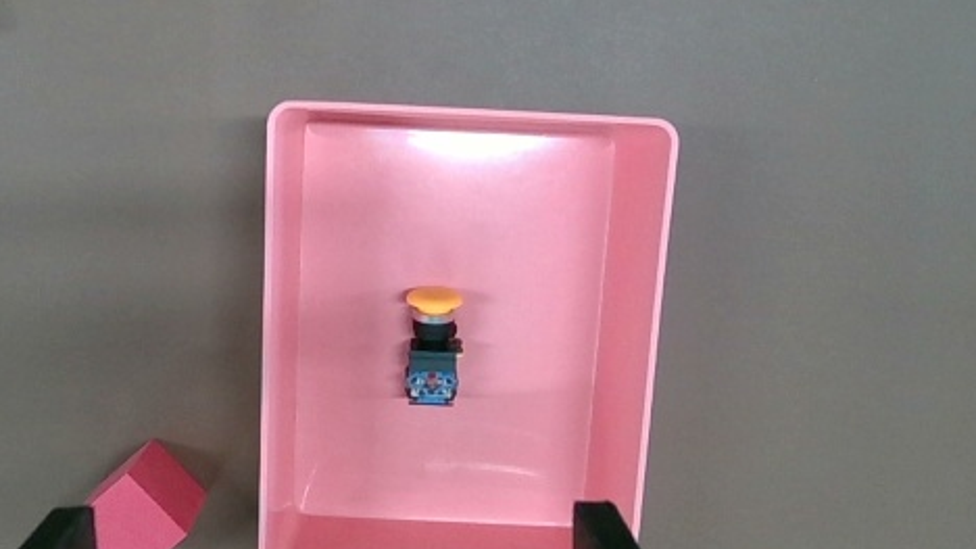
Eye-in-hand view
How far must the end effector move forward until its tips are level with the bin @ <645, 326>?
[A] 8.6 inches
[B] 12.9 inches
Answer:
B
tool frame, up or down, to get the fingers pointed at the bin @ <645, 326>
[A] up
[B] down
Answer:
B
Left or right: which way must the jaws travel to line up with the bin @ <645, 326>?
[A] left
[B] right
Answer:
B
